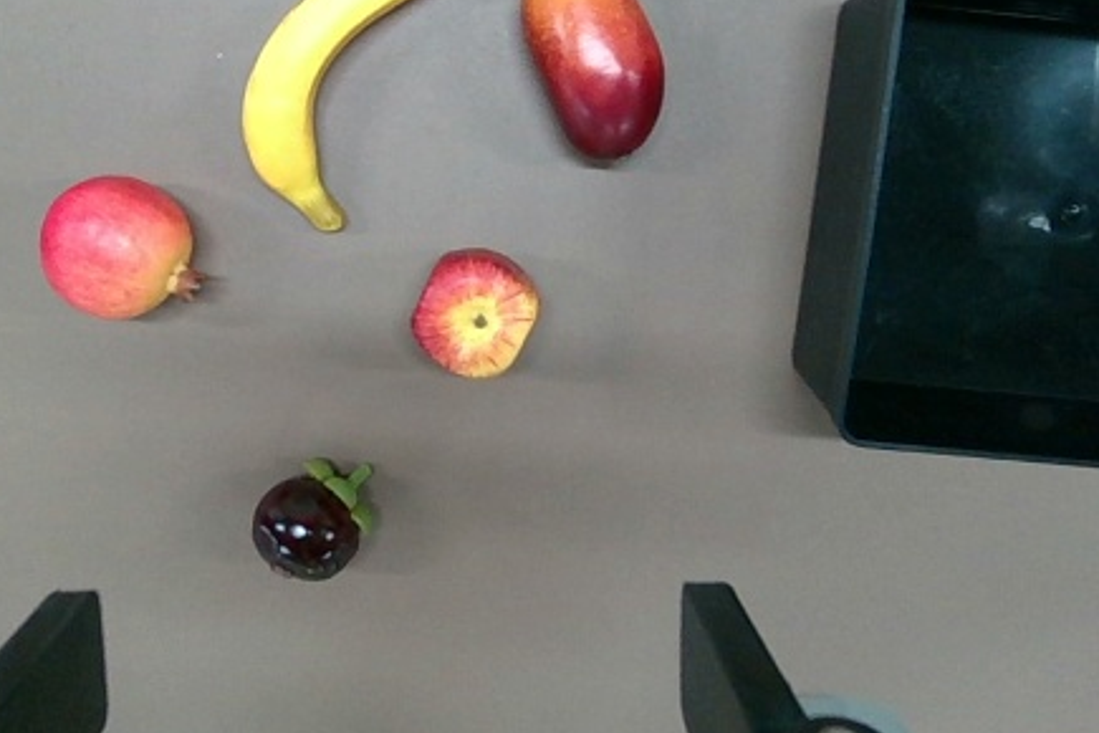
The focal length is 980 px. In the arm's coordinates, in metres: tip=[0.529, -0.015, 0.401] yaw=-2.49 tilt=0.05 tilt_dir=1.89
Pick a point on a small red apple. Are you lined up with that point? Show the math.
Small red apple: pixel (478, 309)
Where the gripper would land: (452, 263)
Error right in the picture ≈ 0.014 m
Error up in the picture ≈ -0.023 m
Picture right, in the arm's axes = (cos(yaw), sin(yaw)) = (cos(-2.49), sin(-2.49)) = (-0.795, -0.606)
Picture up, in the arm's axes = (-sin(yaw), cos(yaw)) = (0.606, -0.795)
Move = error right × picture right + error up × picture up = 0.014 × (-0.795, -0.606) + (-0.023) × (0.606, -0.795) = (-0.025, 0.010) m
Target = tip + move = (0.529, -0.015) + (-0.025, 0.010) = (0.504, -0.005) m
Length of the move = √((-0.025)² + 0.010²) = 0.027 m
Lined up (within 0.02 m)? 0.027 ≥ 0.02, so no
